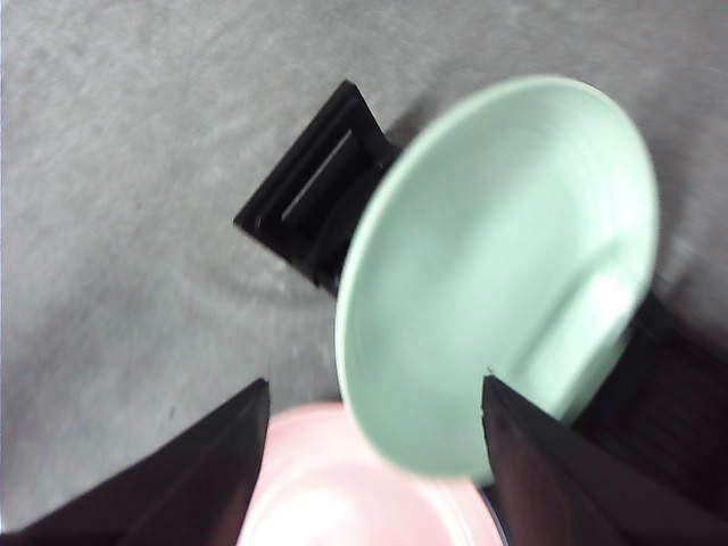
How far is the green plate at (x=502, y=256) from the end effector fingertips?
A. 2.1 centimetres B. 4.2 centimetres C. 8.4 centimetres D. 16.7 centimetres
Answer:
D. 16.7 centimetres
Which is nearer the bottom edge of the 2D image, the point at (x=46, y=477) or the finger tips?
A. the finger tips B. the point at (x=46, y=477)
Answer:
B. the point at (x=46, y=477)
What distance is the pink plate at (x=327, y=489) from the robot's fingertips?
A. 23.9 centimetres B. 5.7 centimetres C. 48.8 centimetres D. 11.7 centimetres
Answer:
A. 23.9 centimetres
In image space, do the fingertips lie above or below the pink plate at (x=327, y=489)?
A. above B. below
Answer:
A. above
